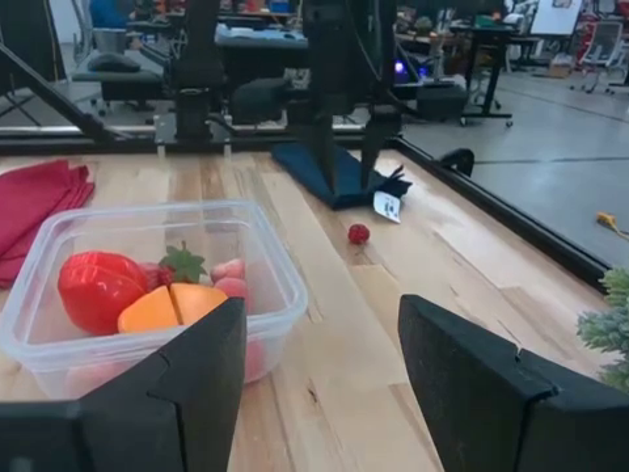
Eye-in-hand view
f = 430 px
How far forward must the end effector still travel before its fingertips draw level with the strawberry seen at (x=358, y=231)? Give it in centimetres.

33.3 centimetres.

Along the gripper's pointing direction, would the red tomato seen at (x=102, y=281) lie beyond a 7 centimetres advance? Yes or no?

Yes.

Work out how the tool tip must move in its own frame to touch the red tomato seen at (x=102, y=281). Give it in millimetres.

134 millimetres left; 73 millimetres down; 164 millimetres forward.

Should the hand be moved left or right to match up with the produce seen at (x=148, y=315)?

Left.

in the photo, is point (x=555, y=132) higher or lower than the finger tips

Higher.

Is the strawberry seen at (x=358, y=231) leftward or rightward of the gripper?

Right.

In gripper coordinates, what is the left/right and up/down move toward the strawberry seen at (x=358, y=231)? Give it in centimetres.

6.9 centimetres right; 9.7 centimetres down.

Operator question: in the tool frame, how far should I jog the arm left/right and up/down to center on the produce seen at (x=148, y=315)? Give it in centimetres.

10.1 centimetres left; 9.2 centimetres down.

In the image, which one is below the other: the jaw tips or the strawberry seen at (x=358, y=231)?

The jaw tips.

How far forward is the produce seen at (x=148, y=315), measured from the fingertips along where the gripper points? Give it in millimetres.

151 millimetres.

